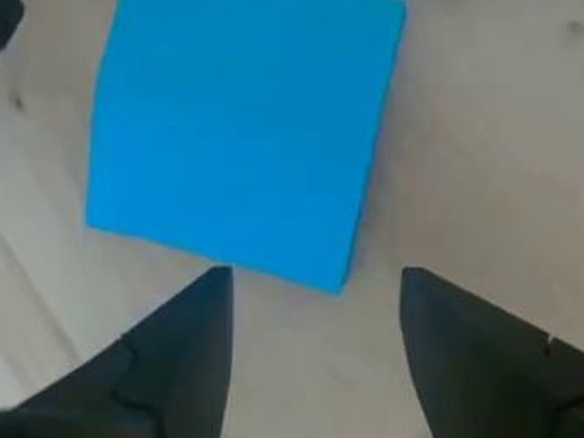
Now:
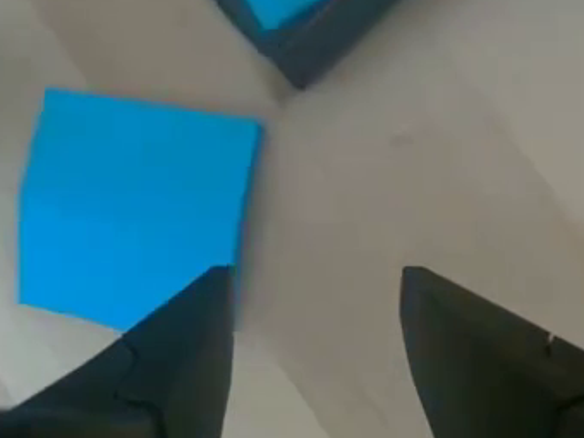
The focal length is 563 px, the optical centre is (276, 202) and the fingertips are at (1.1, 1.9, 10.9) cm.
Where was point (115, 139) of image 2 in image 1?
[218, 23]
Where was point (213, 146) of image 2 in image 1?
[348, 31]
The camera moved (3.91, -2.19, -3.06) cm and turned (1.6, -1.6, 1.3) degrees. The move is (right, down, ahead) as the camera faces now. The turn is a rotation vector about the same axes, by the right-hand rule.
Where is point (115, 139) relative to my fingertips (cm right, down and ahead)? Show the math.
In image 1: (218, 23)
Lens distortion: small
Corrected for the turn = (218, 23) rotated by (-1.6, 1.6, -1.3) degrees = (230, 42)
Disparity in x = 230 − 115 = 115 px
Pixels from centre = 230 − 276 = -46 px
Depth = (focal length × move right − pixels from centre × move ahead) ÷ disparity = (563 × 3.91 − (-46) × (-3.06)) ÷ 115 = (2201.33 − 140.76) ÷ 115 = 2060.57 ÷ 115 = 17.9 cm
Right of the camera = (x − centre x) × depth ÷ focal length = (115 − 276) × 17.9 ÷ 563 = -5.1 cm
Down from the camera = (y − centre y) × depth ÷ focal length = (139 − 202) × 17.9 ÷ 563 = -2.0 cm
Offset = (right, down, depth) − fingertips = (-5.1, -2.0, 17.9) − (1.1, 1.9, 10.9) = (-6.2, -3.9, 7.0) cm
Between the fingers? no
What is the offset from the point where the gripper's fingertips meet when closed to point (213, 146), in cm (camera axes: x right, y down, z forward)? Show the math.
In image 1: (348, 31)
Lens distortion: small
Corrected for the turn = (348, 31) rotated by (-1.6, 1.6, -1.3) degrees = (360, 46)
Disparity in x = 360 − 213 = 147 px
Pixels from centre = 360 − 276 = 84 px
Depth = (focal length × move right − pixels from centre × move ahead) ÷ disparity = (563 × 3.91 − 84 × (-3.06)) ÷ 147 = (2201.33 − (-257.04)) ÷ 147 = 2458.37 ÷ 147 = 16.7 cm
Right of the camera = (x − centre x) × depth ÷ focal length = (213 − 276) × 16.7 ÷ 563 = -1.9 cm
Down from the camera = (y − centre y) × depth ÷ focal length = (146 − 202) × 16.7 ÷ 563 = -1.7 cm
Offset = (right, down, depth) − fingertips = (-1.9, -1.7, 16.7) − (1.1, 1.9, 10.9) = (-3.0, -3.6, 5.8) cm
Between the fingers? no
